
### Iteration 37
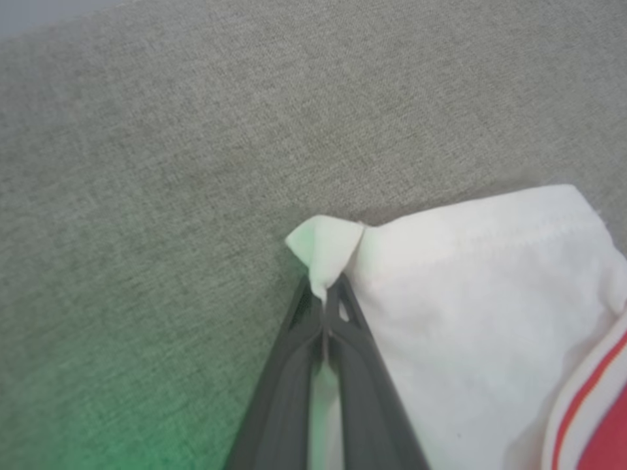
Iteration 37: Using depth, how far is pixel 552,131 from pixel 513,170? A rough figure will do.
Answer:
0.03 meters.

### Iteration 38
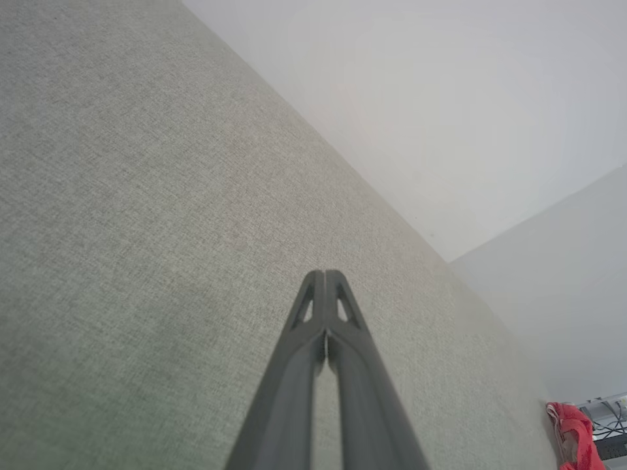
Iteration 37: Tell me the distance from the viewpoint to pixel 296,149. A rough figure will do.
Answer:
0.11 meters.
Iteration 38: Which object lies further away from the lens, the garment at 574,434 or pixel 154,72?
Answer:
The garment at 574,434.
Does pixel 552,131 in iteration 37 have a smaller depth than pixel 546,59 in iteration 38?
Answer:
Yep.
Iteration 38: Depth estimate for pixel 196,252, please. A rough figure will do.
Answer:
0.19 meters.
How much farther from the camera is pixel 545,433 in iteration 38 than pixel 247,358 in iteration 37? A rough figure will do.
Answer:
0.34 meters.
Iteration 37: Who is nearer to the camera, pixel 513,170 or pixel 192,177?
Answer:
Pixel 192,177.
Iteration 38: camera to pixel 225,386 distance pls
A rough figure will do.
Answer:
0.17 meters.
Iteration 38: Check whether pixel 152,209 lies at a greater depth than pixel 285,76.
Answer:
Nope.
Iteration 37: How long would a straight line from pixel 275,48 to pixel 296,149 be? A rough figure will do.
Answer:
0.04 meters.
